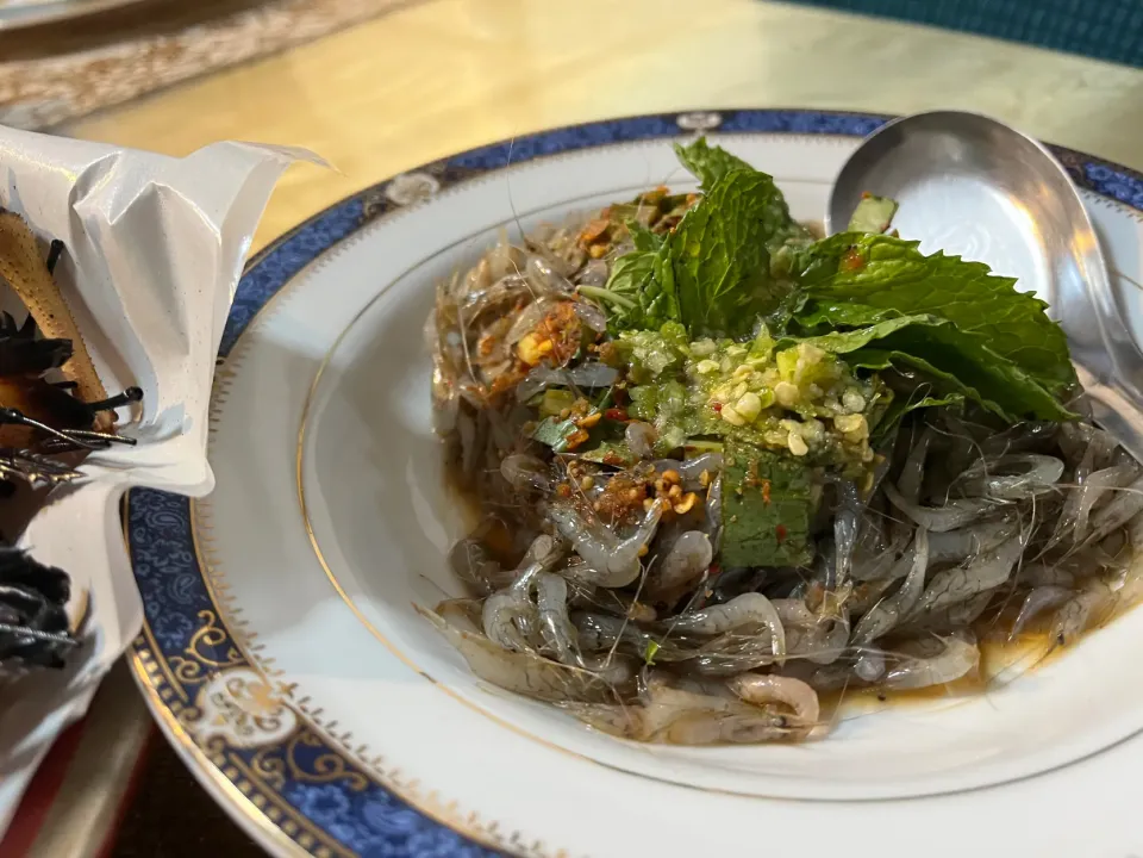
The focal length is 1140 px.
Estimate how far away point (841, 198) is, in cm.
27.1
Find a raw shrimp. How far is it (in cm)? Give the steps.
Position in the image: (685, 720)
Endpoints: (568, 708), (789, 729)
Size in pixels = √((789 − 568)² + (729 − 708)²) = 222 px
Real size ≈ 3.8 cm
Depth = focal length × real size ÷ size in pixels = 1140 × 3.8 ÷ 222 = 19.5 cm
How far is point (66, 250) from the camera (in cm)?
21.0
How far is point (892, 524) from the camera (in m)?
0.222
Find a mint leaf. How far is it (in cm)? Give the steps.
Position in the image: (943, 297)
Endpoints: (805, 249), (1067, 349)
Size in pixels = √((1067 − 805)² + (349 − 249)²) = 280 px
Real size ≈ 5.4 cm
Depth = focal length × real size ÷ size in pixels = 1140 × 5.4 ÷ 280 = 22.0 cm
